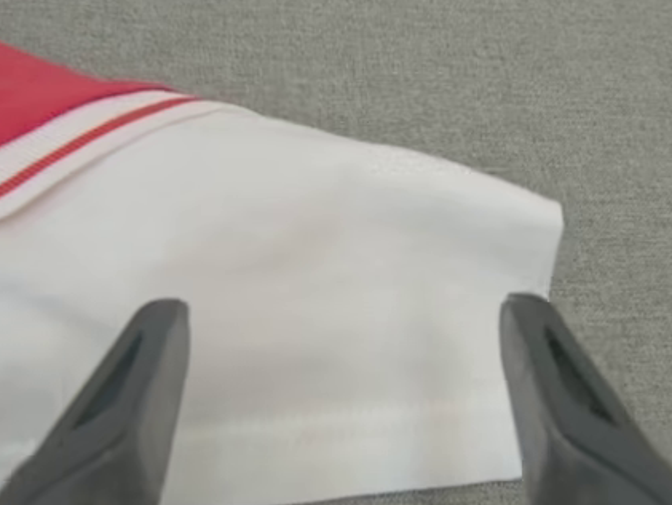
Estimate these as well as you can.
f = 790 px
- the spot at [125, 32] distance from lens: 9.1 inches.
- the spot at [399, 243] distance from lens: 6.4 inches.
- the spot at [570, 39] distance from lens: 10.0 inches.
- the spot at [328, 387] distance from lens: 6.3 inches.
- the spot at [599, 208] distance from lens: 8.2 inches.
